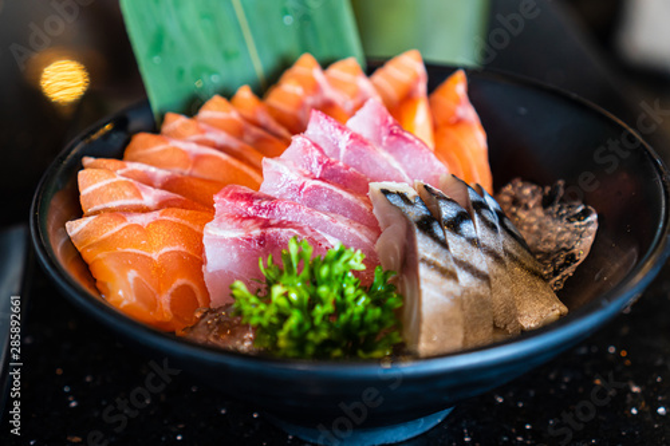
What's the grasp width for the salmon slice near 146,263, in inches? That'd be about 1.8 in.
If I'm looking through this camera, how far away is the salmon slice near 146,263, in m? It's about 0.257 m away.
